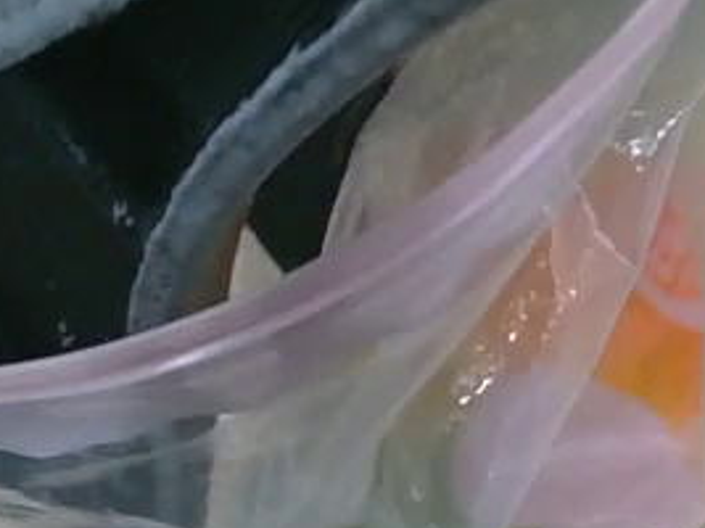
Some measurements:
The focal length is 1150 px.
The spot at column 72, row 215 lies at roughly nine centimetres from the camera.
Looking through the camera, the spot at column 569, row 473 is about nineteen centimetres away.
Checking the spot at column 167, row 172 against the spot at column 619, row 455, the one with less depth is the spot at column 167, row 172.
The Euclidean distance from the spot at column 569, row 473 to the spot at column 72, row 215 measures twelve centimetres.
